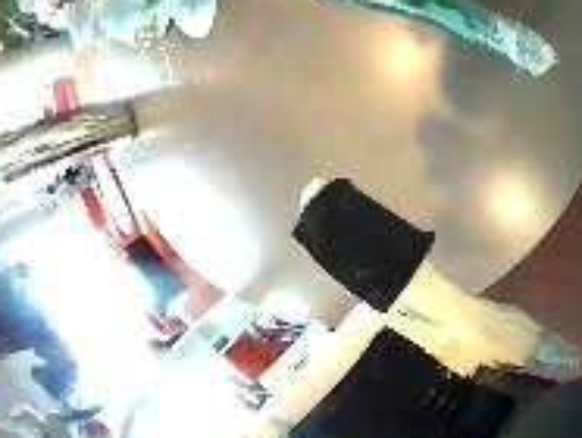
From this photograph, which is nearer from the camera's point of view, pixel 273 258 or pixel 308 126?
pixel 308 126

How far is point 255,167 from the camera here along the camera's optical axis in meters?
0.27

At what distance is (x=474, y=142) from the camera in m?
0.13

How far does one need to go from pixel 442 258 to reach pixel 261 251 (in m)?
0.24

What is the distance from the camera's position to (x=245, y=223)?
335mm

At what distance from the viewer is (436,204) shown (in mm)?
173

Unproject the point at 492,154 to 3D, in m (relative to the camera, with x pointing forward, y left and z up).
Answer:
(0.128, -0.143, 0.036)

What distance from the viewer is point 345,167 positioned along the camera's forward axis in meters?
0.20

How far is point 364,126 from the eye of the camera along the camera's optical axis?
0.560ft

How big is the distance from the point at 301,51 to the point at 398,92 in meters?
0.09

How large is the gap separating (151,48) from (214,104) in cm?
16.5

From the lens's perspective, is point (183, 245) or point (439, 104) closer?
point (439, 104)

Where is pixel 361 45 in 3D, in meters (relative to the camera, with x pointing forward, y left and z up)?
(0.135, -0.052, 0.123)

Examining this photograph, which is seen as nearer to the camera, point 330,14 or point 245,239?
point 330,14

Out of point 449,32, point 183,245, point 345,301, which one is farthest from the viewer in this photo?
point 183,245

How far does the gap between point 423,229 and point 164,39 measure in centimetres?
38.7

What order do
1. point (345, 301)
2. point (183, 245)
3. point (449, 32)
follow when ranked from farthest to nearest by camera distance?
point (183, 245) → point (345, 301) → point (449, 32)

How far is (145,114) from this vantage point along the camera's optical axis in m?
0.35

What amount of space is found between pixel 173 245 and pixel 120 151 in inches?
10.95

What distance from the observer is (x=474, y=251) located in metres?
0.17

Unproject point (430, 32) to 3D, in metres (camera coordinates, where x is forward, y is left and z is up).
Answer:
(0.106, -0.093, 0.117)

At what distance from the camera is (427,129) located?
146mm

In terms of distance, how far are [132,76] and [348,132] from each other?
40.6cm
